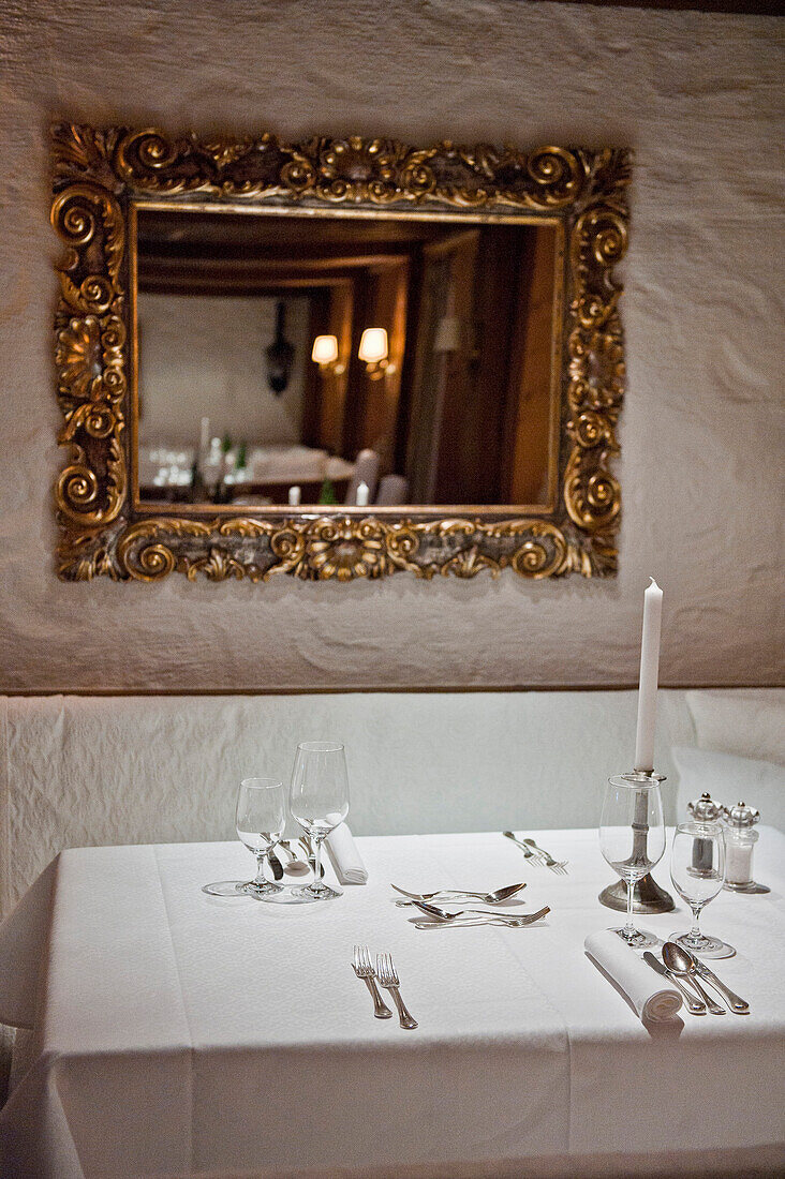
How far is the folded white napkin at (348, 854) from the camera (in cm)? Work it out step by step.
Edges: (338, 825), (364, 884)
Real size parallel to the image plane ≈ 9.8 cm
Size in the image = √((364 − 338)² + (884 − 825)²) = 64 px
Focal length ≈ 1150 px
Depth = focal length × real size ÷ size in the image = 1150 × 9.8 ÷ 64 = 176.1 cm
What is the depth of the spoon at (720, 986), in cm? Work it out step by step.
Edges: (685, 950), (749, 1009)
Real size parallel to the image plane ≈ 10.1 cm
Size in the image = √((749 − 685)² + (1009 − 950)²) = 87 px
Depth = focal length × real size ÷ size in the image = 1150 × 10.1 ÷ 87 = 133.5 cm
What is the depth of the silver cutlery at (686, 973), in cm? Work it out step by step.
Edges: (664, 943), (720, 1014)
Real size parallel to the image plane ≈ 11.0 cm
Size in the image = √((720 − 664)² + (1014 − 943)²) = 90 px
Depth = focal length × real size ÷ size in the image = 1150 × 11.0 ÷ 90 = 140.6 cm
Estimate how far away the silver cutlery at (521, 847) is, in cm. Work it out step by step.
Edges: (508, 830), (536, 860)
Real size parallel to the image plane ≈ 6.8 cm
Size in the image = √((536 − 508)² + (860 − 830)²) = 41 px
Depth = focal length × real size ÷ size in the image = 1150 × 6.8 ÷ 41 = 190.7 cm
